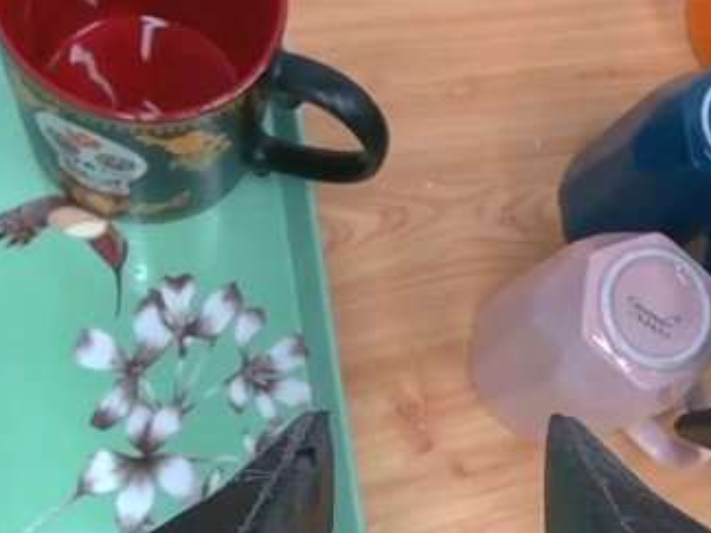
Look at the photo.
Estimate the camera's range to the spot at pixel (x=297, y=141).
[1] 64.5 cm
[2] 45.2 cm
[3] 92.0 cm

2

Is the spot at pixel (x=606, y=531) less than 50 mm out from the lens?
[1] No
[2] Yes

1

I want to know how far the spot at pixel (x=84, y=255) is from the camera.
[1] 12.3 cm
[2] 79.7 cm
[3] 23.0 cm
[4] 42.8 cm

4

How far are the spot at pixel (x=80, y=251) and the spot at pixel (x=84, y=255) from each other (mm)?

3 mm

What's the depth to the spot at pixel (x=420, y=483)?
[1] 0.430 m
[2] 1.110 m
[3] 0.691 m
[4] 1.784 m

1

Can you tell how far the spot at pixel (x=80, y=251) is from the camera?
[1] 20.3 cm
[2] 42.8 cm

2

